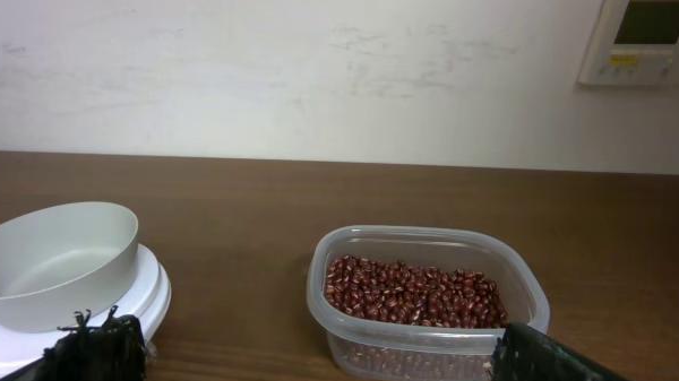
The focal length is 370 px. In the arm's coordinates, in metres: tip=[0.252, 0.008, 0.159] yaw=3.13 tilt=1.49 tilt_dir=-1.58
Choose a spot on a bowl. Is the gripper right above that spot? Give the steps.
Bowl: pixel (50, 263)
Spot straight below the gripper: below the picture
Offset right in the picture ≈ -0.242 m
Offset up in the picture ≈ 0.183 m
Picture right, in the arm's axes = (cos(yaw), sin(yaw)) = (cos(3.13), sin(3.13)) = (-1.000, 0.012)
Picture up, in the arm's axes = (-sin(yaw), cos(yaw)) = (-0.012, -1.000)
Move = offset right × picture right + offset up × picture up = -0.242 × (-1.000, 0.012) + 0.183 × (-0.012, -1.000) = (0.240, -0.186) m
New position = tip + move = (0.252, 0.008) + (0.240, -0.186) = (0.492, -0.178) m
Distance to move = √(0.240² + (-0.186)²) = 0.304 m
Lined up (within 0.02 m)? 0.304 ≥ 0.02, so no
